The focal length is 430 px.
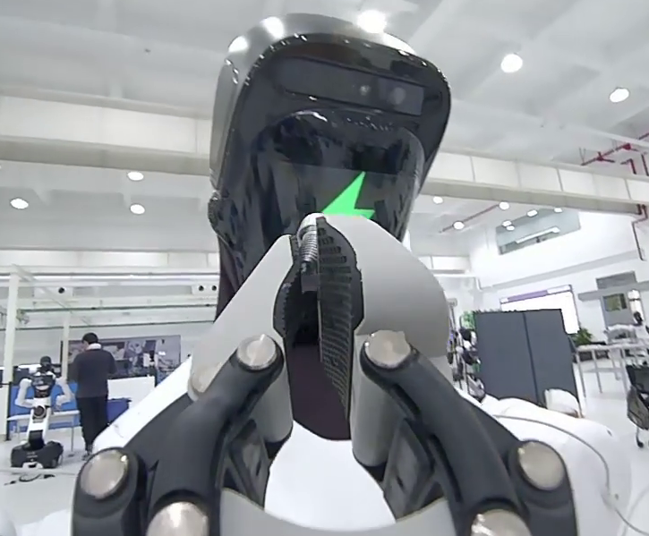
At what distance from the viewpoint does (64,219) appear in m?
6.253

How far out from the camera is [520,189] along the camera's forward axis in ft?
19.048

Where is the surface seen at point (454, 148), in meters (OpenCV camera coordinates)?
(1.743, -1.662, 5.834)

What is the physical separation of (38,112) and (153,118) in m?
1.066

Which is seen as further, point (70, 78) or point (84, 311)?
point (84, 311)

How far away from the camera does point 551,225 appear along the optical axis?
6248mm

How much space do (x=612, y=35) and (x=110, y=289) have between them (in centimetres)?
687.5

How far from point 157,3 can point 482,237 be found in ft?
16.779

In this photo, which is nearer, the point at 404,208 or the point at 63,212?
the point at 404,208

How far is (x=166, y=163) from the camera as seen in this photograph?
464.0 cm

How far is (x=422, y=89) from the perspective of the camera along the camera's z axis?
281 millimetres

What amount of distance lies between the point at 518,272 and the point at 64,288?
252.54 inches

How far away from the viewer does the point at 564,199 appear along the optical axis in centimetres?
598.1

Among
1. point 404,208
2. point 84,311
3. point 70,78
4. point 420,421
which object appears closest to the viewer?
point 420,421

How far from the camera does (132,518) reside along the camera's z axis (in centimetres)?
6.8

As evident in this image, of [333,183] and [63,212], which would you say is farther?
[63,212]

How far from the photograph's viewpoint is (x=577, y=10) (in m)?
3.767

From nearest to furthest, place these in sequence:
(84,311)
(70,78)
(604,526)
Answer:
1. (604,526)
2. (70,78)
3. (84,311)

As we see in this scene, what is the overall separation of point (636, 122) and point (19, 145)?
24.627 feet

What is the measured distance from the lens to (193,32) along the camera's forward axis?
3.905 m

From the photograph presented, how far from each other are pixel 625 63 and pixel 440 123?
566.9cm

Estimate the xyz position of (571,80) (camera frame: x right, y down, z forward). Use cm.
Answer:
(284.1, -218.4, 468.9)

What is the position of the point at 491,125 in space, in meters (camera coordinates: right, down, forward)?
(2.128, -1.859, 5.433)
